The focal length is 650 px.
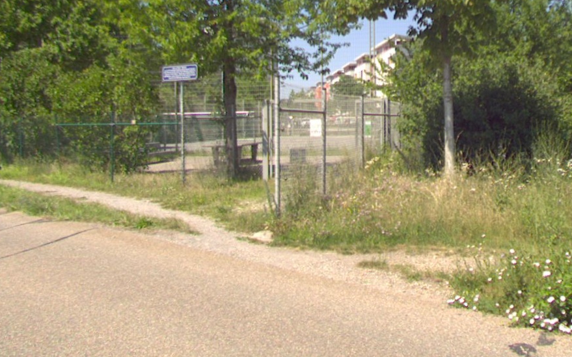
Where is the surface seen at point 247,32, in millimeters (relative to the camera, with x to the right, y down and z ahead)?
(-1023, -3871, 17715)

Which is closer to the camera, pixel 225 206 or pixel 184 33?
pixel 225 206

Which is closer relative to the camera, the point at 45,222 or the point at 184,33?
the point at 45,222

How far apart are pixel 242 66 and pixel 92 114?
5409mm

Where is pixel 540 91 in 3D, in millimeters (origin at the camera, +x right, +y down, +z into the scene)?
(5329, -1743, 12957)

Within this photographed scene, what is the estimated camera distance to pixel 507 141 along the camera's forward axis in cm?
1276

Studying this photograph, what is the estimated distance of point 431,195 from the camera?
32.0ft

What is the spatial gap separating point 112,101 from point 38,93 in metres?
5.18

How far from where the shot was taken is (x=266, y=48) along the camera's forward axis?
58.0ft

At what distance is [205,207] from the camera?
12201mm

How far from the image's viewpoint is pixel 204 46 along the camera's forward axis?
63.3 feet

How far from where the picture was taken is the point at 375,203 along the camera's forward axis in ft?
26.7

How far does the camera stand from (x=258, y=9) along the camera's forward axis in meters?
16.3

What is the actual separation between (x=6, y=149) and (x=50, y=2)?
29.7 ft

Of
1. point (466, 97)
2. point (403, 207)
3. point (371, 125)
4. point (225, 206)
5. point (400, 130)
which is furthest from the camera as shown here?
point (400, 130)

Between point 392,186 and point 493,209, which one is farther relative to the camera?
point 392,186

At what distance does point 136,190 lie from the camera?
15230mm

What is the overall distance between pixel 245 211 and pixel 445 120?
435cm

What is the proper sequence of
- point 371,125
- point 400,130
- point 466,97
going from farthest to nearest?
point 400,130, point 371,125, point 466,97

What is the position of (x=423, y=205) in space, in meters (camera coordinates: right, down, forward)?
(1.78, 0.33, 8.25)

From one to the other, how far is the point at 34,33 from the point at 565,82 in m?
25.4

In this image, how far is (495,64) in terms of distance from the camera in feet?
43.9

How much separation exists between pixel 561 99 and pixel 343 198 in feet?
19.8
